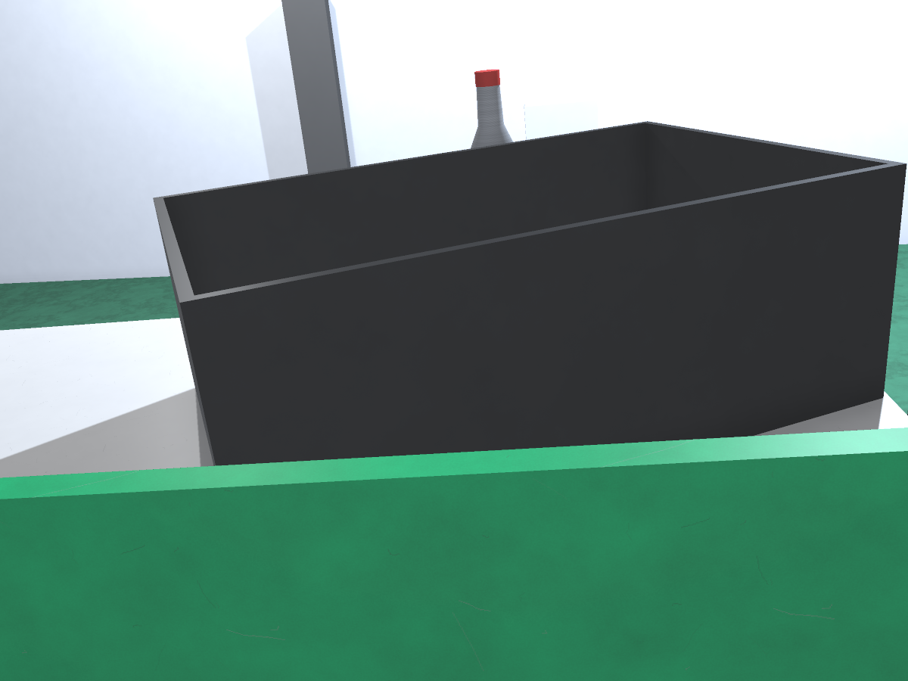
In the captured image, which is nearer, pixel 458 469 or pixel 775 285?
pixel 458 469

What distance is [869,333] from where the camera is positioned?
2.553 feet

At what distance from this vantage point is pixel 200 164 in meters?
3.479

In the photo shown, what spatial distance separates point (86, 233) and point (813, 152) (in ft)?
11.313

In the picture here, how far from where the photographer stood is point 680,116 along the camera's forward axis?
3.124 m

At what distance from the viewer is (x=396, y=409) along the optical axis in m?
0.633

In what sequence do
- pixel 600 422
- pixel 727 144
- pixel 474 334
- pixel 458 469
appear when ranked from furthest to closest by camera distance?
pixel 727 144, pixel 600 422, pixel 474 334, pixel 458 469

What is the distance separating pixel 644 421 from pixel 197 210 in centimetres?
51.6

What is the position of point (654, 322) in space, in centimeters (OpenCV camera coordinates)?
(16.1, -1.4, 69.0)

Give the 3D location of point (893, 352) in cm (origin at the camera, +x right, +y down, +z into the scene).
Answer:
(117.6, 3.3, 231.1)

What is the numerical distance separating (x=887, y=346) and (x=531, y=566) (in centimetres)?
54.8

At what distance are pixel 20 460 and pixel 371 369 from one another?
1.486ft

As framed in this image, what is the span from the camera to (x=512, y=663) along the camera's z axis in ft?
1.356

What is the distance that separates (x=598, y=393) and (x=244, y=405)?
27.9 centimetres

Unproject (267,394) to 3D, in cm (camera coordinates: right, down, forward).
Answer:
(-12.8, 3.7, 59.4)

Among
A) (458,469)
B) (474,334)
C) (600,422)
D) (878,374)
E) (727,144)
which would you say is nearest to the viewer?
(458,469)

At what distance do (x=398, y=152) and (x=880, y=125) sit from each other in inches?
68.49

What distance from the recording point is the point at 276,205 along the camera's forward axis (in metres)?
0.944

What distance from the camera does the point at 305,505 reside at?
0.386 metres

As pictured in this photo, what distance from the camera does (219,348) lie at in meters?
0.571

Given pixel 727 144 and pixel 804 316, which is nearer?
pixel 804 316

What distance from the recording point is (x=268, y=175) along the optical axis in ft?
11.326

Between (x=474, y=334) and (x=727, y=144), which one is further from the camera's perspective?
(x=727, y=144)
